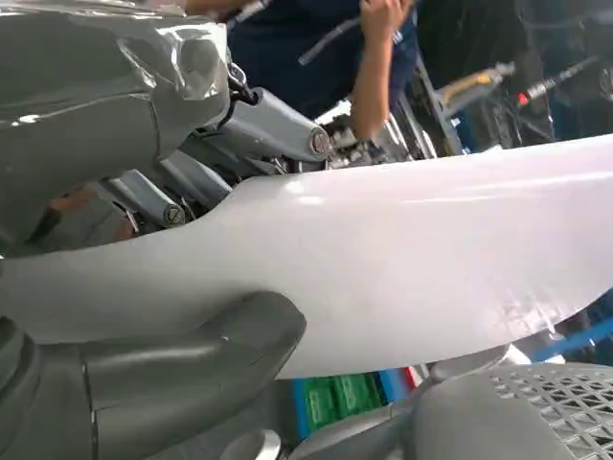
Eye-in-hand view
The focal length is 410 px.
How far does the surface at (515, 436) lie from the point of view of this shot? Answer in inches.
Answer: 5.4 in
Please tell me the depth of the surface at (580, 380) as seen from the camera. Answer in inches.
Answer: 6.7 in
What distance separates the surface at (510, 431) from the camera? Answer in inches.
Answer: 5.5 in
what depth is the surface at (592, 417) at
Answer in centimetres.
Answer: 14.0 cm
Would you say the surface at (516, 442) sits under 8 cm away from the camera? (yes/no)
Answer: no
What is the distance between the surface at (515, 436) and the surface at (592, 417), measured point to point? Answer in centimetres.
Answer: 2.9 cm
